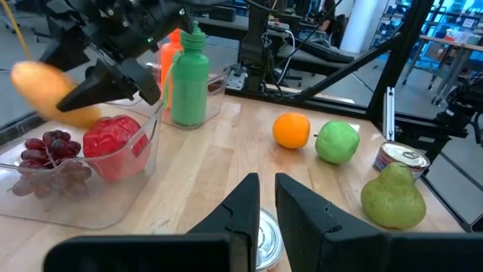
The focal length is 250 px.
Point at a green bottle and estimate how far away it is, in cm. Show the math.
Position in the image: (189, 75)
Edges: (172, 75), (207, 75)
Apparent size = 207 - 172 = 35 px
Actual size ≈ 6.6 cm
Depth = focal length · actual size / apparent size = 250 · 6.6 / 35 = 47.1 cm
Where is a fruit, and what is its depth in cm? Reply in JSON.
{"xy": [45, 90], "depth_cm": 27.2}
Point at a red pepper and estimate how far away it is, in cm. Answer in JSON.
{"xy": [113, 143], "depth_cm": 29.9}
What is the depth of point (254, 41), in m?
0.629
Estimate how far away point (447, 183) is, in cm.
215.0
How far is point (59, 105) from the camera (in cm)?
27.6
